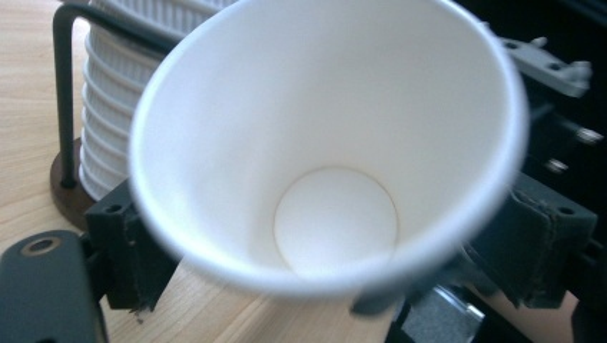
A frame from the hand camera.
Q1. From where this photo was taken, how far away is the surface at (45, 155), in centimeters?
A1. 21.2cm

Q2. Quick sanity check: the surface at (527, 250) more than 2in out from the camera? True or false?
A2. true

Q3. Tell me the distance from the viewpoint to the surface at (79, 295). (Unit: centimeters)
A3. 5.5cm

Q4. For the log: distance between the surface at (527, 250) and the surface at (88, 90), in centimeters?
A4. 19.4cm

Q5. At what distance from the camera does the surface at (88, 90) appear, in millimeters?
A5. 159mm

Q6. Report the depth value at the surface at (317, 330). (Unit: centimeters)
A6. 20.7cm

